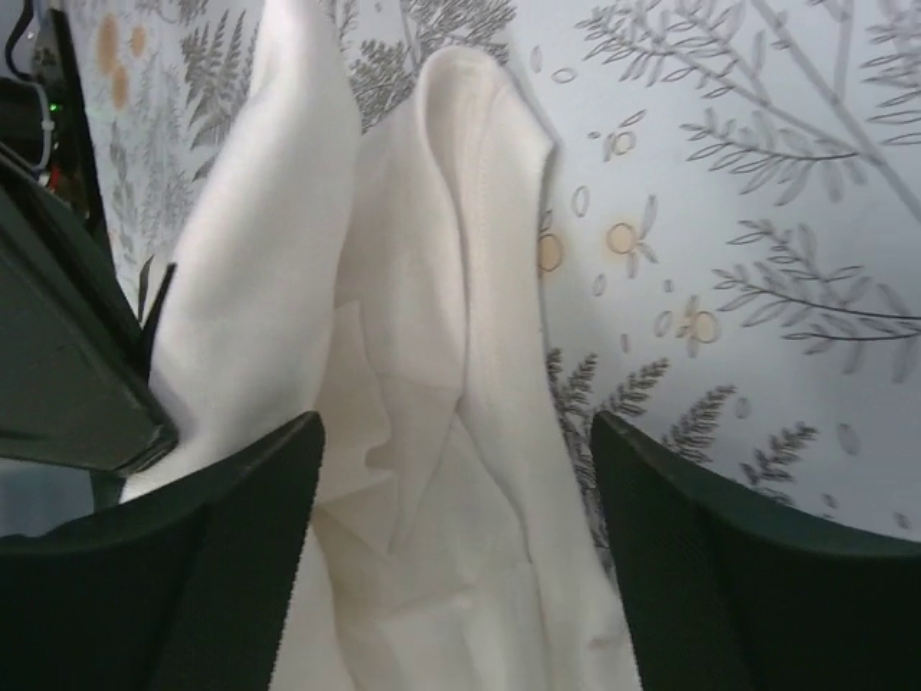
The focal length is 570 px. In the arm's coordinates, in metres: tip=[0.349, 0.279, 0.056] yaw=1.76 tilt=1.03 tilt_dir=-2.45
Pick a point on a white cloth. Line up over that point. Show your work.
White cloth: pixel (452, 576)
Going straight down, the gripper lands at: (534, 410)
Offset right in the picture ≈ -0.036 m
Offset up in the picture ≈ -0.063 m
Picture right, in the arm's axes = (cos(yaw), sin(yaw)) = (cos(1.76), sin(1.76)) = (-0.188, 0.982)
Picture up, in the arm's axes = (-sin(yaw), cos(yaw)) = (-0.982, -0.188)
Move = offset right × picture right + offset up × picture up = -0.036 × (-0.188, 0.982) + (-0.063) × (-0.982, -0.188) = (0.069, -0.024) m
New position = tip + move = (0.349, 0.279) + (0.069, -0.024) = (0.418, 0.255) m
Distance to move = √(0.069² + (-0.024)²) = 0.073 m
Already lined up (within 0.02 m)? 0.073 ≥ 0.02, so no
